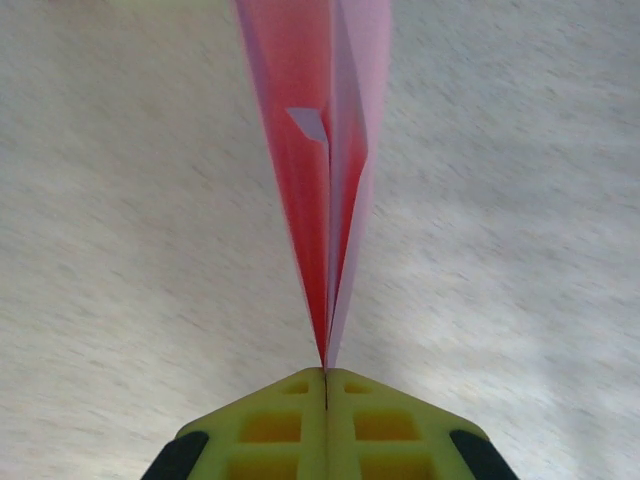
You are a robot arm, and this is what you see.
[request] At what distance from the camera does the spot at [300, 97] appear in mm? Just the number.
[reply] 316
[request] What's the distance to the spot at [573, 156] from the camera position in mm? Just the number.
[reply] 316
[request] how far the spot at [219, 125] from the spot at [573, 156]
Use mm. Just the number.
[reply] 288
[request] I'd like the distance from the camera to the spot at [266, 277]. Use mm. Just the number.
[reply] 297
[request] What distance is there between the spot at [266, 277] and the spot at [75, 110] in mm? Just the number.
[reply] 205
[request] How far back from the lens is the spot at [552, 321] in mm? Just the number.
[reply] 297
